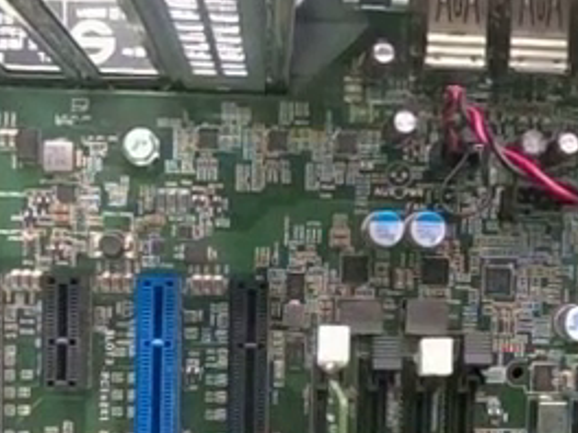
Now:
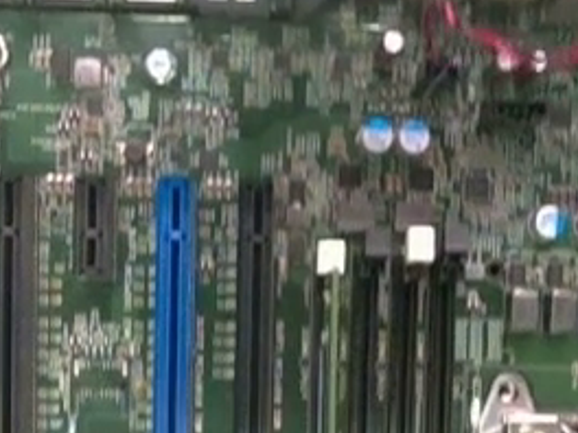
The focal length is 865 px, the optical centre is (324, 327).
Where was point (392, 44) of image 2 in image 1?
[404, 124]
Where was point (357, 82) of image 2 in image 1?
[364, 163]
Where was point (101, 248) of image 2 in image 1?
[74, 354]
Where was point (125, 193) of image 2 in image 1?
[101, 290]
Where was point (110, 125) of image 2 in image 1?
[84, 213]
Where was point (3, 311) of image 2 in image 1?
out of view
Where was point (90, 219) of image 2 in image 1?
[61, 322]
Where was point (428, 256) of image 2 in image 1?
[445, 369]
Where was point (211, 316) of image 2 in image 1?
[198, 427]
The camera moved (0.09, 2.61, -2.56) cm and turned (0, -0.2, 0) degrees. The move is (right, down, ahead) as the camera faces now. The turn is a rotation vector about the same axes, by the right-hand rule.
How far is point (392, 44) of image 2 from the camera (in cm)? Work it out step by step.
Same point in image 1: (404, 124)
Lens distortion: small
With the camera's turn undone = (404, 124) rotated by (0, 0.2, 0) degrees = (407, 124)
Disparity in y = 124 − 44 = 80 px
Pixels from centre = 124 − 327 = -203 px
Depth = (focal length × move down − pixels from centre × move ahead) / disparity = (865 × 2.61 − (-203) × (-2.56)) / 80 = (2257.65 − 519.68) / 80 = 1737.97 / 80 = 21.7 cm
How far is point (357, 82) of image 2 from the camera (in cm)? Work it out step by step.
Same point in image 1: (364, 163)
Lens distortion: small
With the camera's turn undone = (364, 163) rotated by (0, 0.2, 0) degrees = (367, 163)
Disparity in y = 163 − 82 = 81 px
Pixels from centre = 163 − 327 = -164 px
Depth = (focal length × move down − pixels from centre × move ahead) / disparity = (865 × 2.61 − (-164) × (-2.56)) / 81 = (2257.65 − 419.84) / 81 = 1837.81 / 81 = 22.7 cm
